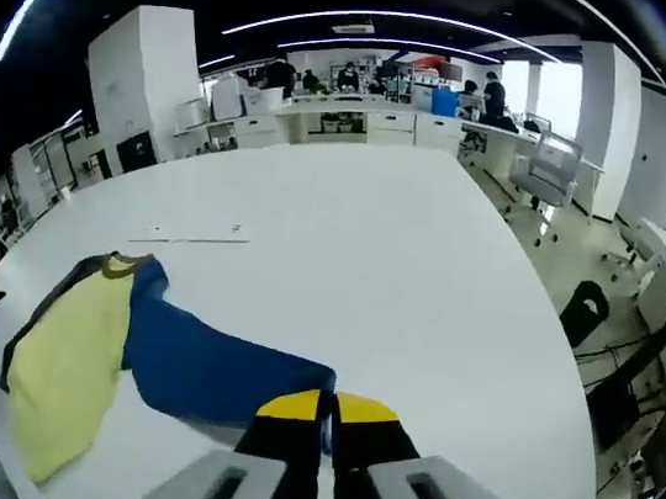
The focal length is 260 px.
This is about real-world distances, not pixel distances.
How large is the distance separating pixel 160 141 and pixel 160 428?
113.08 inches

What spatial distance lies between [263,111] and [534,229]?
253.8 centimetres

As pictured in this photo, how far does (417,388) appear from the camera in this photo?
18.8 cm

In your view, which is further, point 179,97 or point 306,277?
point 179,97

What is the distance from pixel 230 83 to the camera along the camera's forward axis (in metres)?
1.838

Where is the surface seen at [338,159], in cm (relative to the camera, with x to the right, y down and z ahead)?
(1.6, -24.1, 66.8)

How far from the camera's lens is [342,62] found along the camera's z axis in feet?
15.635

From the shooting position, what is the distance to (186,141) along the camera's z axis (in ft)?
8.186

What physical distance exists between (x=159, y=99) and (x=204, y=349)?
2998mm

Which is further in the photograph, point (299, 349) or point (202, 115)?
point (202, 115)

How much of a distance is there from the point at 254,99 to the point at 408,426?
241.6cm

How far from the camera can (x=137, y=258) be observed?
14.20 inches

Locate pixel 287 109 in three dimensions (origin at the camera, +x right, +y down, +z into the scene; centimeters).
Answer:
(-40.2, -131.9, 214.7)

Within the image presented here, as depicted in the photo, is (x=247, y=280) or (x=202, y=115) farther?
(x=202, y=115)

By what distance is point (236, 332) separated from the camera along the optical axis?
246 millimetres

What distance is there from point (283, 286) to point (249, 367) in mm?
115

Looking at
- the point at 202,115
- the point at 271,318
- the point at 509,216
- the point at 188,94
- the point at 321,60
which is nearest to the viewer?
the point at 271,318

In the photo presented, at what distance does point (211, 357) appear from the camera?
20.8cm

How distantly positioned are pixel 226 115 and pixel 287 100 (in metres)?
0.712

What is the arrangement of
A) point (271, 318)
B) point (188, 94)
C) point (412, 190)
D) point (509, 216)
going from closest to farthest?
point (271, 318), point (412, 190), point (509, 216), point (188, 94)

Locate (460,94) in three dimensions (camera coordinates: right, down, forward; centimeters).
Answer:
(112.2, -138.3, 179.0)

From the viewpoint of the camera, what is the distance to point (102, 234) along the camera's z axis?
0.463 metres

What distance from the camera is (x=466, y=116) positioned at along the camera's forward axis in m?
1.835
